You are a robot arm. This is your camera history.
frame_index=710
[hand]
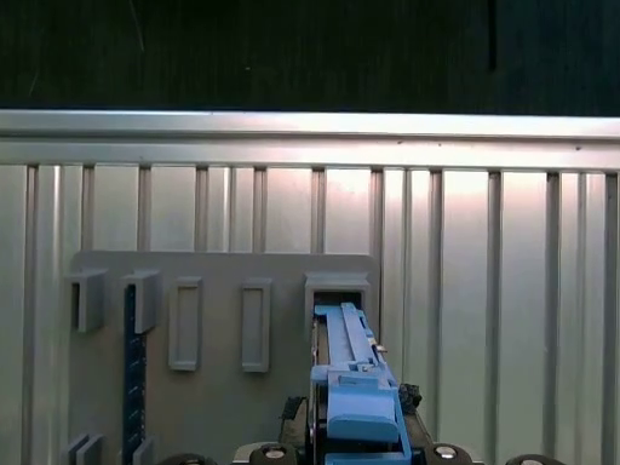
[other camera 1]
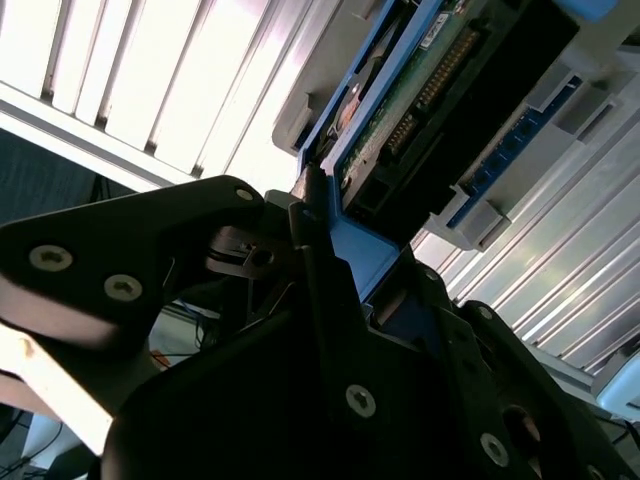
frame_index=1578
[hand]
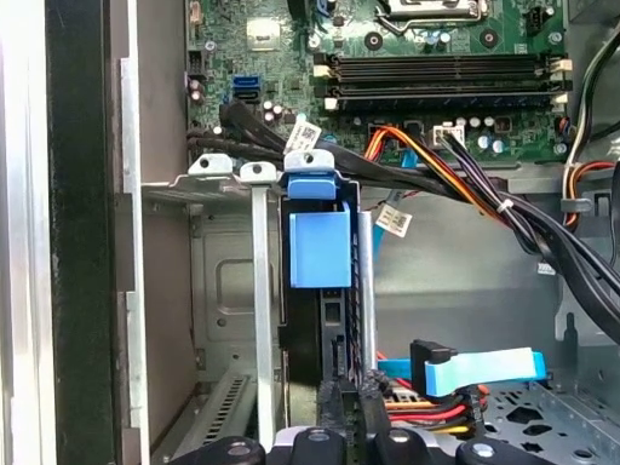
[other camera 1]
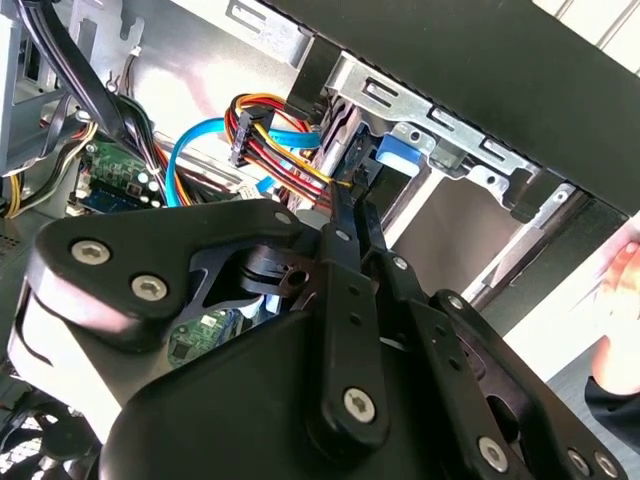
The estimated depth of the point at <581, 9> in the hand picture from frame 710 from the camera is 110 cm.
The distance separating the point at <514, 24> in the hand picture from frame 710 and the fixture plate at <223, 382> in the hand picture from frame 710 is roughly 112 cm.
